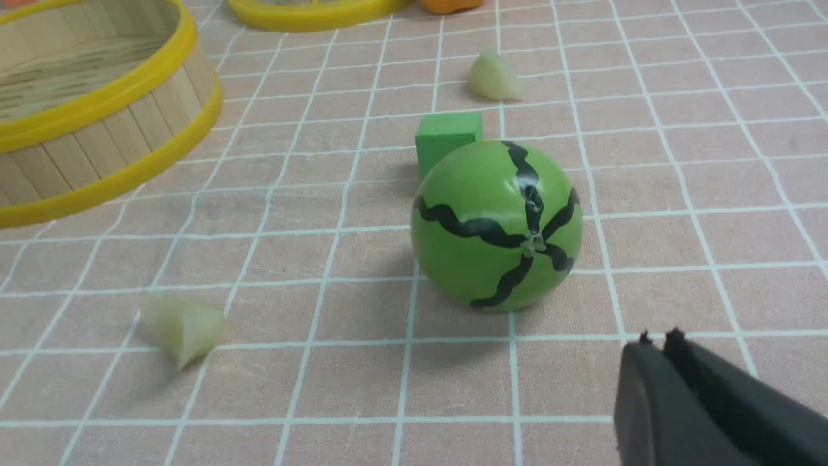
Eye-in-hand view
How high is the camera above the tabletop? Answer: It's 224 mm up.
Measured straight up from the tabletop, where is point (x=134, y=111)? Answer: It's 47 mm up.
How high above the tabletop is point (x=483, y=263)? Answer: It's 51 mm up.
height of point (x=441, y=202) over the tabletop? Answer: Its height is 68 mm.
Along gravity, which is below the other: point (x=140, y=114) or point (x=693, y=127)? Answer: It's point (x=693, y=127).
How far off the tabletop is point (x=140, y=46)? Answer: It's 30 mm up.
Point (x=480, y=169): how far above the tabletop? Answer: It's 77 mm up.
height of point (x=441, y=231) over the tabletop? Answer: Its height is 59 mm.
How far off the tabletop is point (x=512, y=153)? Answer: Its height is 77 mm.
